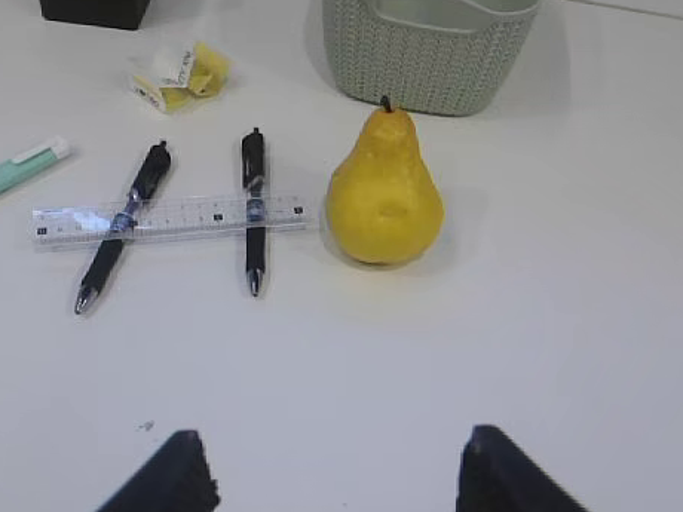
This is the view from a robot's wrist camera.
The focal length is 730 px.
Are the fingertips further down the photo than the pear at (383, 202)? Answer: Yes.
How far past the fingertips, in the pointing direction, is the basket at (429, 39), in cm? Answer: Approx. 41.1 centimeters.
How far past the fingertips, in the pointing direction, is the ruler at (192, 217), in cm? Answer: Approx. 32.5 centimeters.
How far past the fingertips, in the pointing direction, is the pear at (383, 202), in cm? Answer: Approx. 28.9 centimeters.
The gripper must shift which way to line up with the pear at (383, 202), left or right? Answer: Easy: right.
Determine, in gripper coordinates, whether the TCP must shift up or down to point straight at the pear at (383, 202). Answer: Shift down.
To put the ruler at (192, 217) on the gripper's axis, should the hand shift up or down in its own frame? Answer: Move the gripper down.
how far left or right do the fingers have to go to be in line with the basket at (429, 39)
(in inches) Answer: Best guess: 2.9 inches to the right.
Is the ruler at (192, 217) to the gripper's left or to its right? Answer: Confirmed: left.
